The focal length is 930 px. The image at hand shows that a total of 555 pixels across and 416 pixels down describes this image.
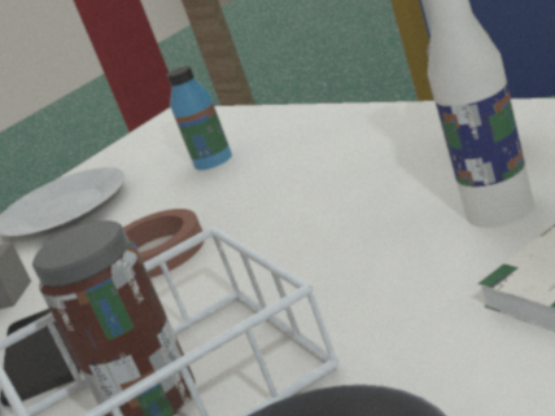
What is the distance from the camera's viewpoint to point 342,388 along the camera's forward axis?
2.048ft

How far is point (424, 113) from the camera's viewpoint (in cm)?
108.1

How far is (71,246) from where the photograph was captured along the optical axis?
0.660 meters

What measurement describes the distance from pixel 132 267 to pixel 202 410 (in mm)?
111

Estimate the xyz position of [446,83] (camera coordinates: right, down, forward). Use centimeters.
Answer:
(13.5, -9.9, 74.6)

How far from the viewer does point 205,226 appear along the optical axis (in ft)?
3.266

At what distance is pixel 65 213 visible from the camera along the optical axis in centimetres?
116.2

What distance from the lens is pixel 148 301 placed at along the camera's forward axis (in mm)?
669

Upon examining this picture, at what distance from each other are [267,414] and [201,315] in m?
0.196

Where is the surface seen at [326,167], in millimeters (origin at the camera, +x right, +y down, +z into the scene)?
(54, -44, 1031)

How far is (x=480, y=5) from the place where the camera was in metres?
1.924

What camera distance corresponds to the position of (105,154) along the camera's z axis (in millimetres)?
1339

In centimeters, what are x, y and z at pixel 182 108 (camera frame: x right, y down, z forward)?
(-11.4, -11.9, 111.6)

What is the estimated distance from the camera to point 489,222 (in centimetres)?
79.3
